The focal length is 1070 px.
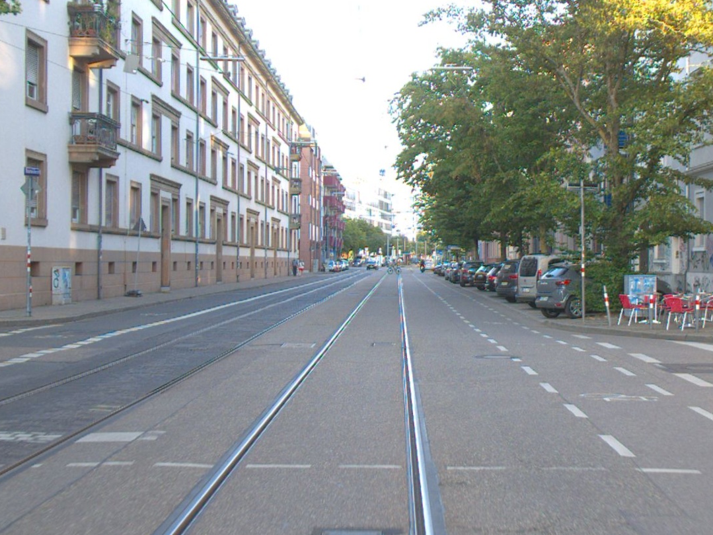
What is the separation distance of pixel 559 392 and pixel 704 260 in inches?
1046

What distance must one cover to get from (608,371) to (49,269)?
22.0 m

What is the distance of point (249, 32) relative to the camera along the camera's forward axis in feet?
244

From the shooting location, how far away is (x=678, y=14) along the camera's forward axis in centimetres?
2342

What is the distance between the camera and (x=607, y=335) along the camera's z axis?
22.3 m

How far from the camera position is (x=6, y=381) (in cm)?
1408

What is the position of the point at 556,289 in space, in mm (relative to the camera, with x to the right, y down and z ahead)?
(5599, 605, 29625)

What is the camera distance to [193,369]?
15535mm

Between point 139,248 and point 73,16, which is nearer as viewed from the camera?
point 73,16

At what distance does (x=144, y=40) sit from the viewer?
44279 mm

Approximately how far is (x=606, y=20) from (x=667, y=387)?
1258cm

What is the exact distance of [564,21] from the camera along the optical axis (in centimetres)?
2822

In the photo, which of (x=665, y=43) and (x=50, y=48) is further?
(x=50, y=48)

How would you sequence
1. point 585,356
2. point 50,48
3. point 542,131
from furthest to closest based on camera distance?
point 542,131 → point 50,48 → point 585,356

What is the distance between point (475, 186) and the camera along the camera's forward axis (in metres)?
52.5

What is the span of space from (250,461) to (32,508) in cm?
200

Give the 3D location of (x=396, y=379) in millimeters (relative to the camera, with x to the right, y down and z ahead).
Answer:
(521, 1376, 13811)

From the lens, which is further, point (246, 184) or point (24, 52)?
point (246, 184)

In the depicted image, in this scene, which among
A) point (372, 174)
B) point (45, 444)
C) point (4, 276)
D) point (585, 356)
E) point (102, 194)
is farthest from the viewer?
point (372, 174)

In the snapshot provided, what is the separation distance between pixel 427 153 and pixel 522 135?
17.0 metres

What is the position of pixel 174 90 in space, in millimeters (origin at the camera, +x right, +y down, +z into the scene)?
(-8569, -7980, 51082)

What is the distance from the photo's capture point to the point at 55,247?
3308 cm

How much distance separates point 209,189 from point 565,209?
34519 millimetres
